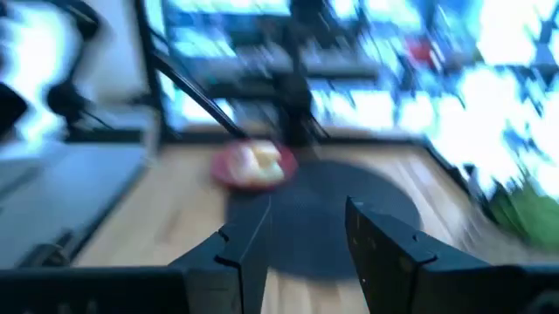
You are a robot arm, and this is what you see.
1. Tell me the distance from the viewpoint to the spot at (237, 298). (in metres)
0.060
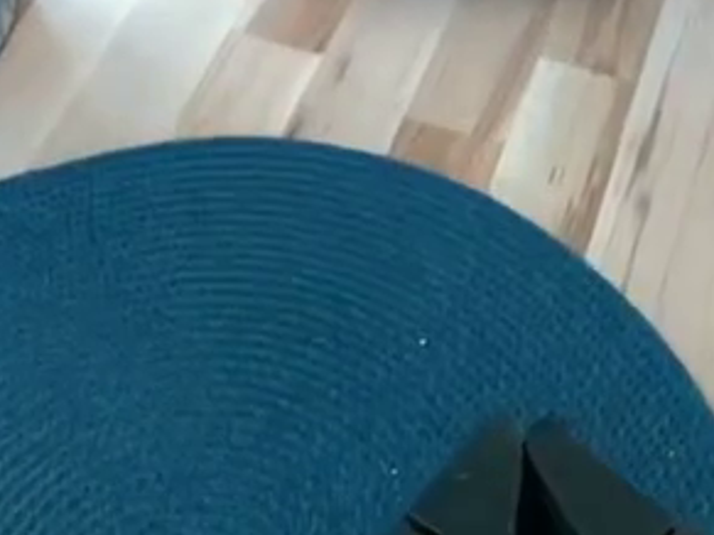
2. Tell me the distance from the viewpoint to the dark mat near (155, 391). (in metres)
0.290
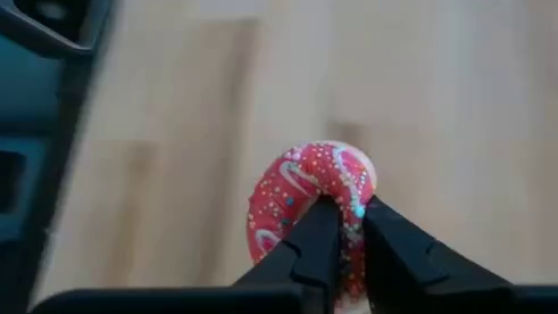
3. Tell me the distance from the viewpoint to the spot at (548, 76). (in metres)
0.138
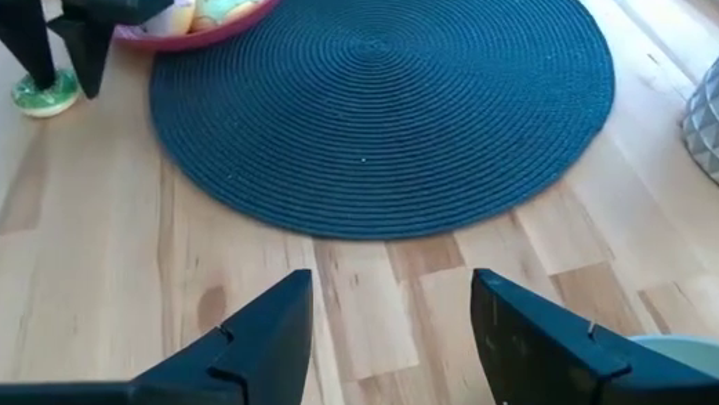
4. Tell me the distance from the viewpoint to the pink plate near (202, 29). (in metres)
0.378
